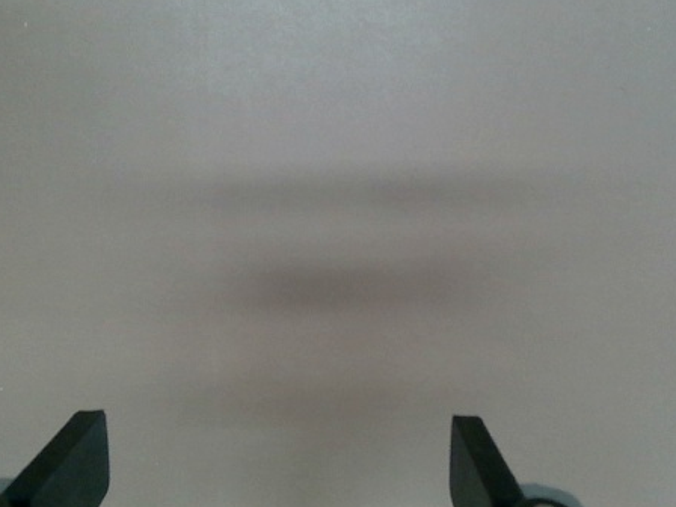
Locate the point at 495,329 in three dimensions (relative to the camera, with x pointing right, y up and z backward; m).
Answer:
(0.151, -0.073, -0.571)

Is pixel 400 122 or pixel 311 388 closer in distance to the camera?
pixel 400 122

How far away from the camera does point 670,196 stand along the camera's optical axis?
53.7 centimetres

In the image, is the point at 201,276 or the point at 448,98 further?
the point at 201,276

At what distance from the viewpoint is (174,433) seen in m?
0.597

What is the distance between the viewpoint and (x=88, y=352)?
1.871ft

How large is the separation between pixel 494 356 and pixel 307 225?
22.4 centimetres

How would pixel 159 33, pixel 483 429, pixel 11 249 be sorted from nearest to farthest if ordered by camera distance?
pixel 483 429
pixel 159 33
pixel 11 249

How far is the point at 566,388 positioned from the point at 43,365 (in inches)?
20.34

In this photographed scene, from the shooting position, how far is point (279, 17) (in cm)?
48.7

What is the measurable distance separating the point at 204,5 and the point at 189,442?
42.2 centimetres

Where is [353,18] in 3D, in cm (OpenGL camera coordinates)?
(1.4, 20.1, -48.8)

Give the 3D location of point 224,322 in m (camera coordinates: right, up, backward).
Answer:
(-0.110, -0.065, -0.565)

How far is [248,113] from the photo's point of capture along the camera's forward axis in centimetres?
50.9

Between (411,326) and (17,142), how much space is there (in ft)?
1.319

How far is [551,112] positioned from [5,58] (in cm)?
48.4

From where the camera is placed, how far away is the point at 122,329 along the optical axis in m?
0.565

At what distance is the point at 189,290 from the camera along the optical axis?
0.555 meters

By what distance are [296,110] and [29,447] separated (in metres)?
0.436

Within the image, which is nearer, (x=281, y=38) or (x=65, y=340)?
(x=281, y=38)

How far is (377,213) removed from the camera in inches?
21.15

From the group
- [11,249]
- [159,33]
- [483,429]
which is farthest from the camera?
[11,249]

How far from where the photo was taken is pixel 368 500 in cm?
62.2
